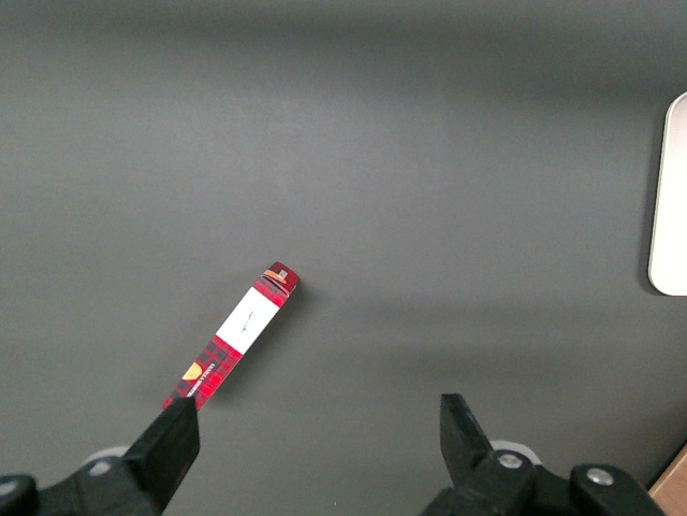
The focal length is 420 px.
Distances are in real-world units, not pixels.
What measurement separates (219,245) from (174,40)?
26.0cm

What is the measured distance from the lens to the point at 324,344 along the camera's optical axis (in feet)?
1.861

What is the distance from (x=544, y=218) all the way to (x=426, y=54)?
0.259 m

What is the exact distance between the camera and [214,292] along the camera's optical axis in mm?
557

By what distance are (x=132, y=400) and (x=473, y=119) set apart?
0.596 m

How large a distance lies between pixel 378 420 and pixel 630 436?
364 millimetres

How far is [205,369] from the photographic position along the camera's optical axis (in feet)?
1.722

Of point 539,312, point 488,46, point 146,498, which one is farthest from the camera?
point 539,312

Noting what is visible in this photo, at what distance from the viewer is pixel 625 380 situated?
0.579 metres

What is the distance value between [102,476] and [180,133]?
510 millimetres

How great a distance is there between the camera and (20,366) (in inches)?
22.39

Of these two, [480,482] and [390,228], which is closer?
[480,482]

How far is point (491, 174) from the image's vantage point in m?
0.537

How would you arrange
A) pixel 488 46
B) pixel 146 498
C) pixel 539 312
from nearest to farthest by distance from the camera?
pixel 146 498 → pixel 488 46 → pixel 539 312

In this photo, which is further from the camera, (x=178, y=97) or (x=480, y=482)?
(x=178, y=97)

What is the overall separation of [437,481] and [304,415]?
0.795ft

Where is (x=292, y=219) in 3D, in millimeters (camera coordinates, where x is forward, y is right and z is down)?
(544, -70, -57)

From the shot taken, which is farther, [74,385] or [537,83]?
[74,385]

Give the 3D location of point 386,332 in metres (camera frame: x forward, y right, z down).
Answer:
(0.567, 0.055, 0.094)

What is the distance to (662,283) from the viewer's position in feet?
1.817

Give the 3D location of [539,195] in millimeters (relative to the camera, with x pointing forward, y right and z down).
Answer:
(541, 251, -89)

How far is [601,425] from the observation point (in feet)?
1.936

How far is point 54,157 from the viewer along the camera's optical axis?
533 millimetres
